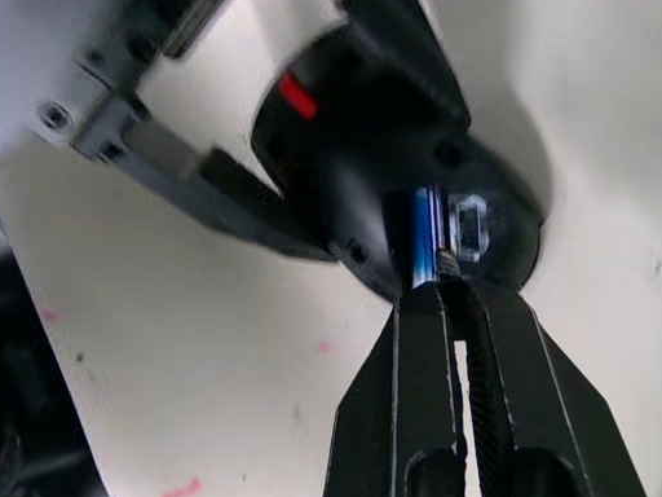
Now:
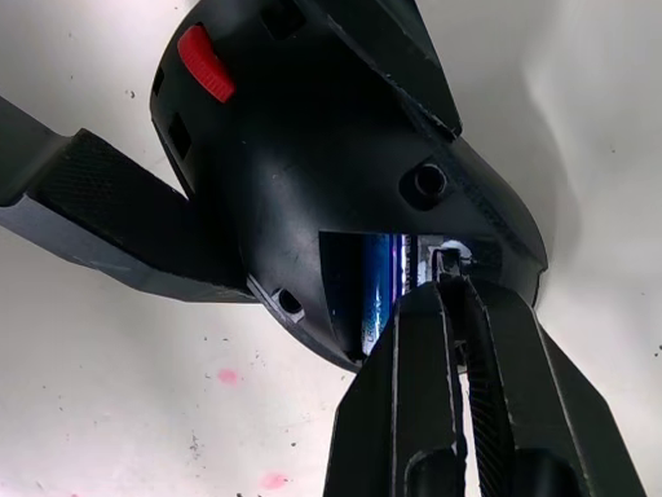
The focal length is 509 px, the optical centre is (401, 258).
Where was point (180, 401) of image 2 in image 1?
[284, 376]
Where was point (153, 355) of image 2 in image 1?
[262, 339]
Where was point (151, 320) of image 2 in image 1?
[261, 309]
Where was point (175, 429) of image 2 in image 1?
[280, 401]
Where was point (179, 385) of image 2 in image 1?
[283, 361]
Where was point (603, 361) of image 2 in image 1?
[616, 281]
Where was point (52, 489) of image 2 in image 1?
[176, 476]
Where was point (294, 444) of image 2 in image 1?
hidden
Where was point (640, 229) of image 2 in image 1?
[625, 174]
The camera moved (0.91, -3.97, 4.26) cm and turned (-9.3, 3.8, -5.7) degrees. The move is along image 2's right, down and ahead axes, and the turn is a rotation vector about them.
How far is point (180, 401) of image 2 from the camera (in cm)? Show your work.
Same point in image 1: (284, 376)
Lens distortion: small
Without the rotation = (284, 376) rotated by (9.3, -3.8, 5.7) degrees = (244, 279)
Shift in y = 279 - 401 = -122 px
Pixels from centre = 279 - 258 = 21 px
Depth = (focal length × move down - pixels from centre × move ahead) / shift = (509 × (-3.97) - 21 × 4.26) / (-122) = (-2020.73 - 89.46) / (-122) = -2110.19 / (-122) = 17.3 cm
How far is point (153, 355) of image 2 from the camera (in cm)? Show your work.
Same point in image 1: (262, 339)
Lens distortion: small
Without the rotation = (262, 339) rotated by (9.3, -3.8, 5.7) degrees = (223, 241)
Shift in y = 241 - 355 = -114 px
Pixels from centre = 241 - 258 = -17 px
Depth = (focal length × move down - pixels from centre × move ahead) / shift = (509 × (-3.97) - (-17) × 4.26) / (-114) = (-2020.73 - (-72.42)) / (-114) = -1948.31 / (-114) = 17.1 cm
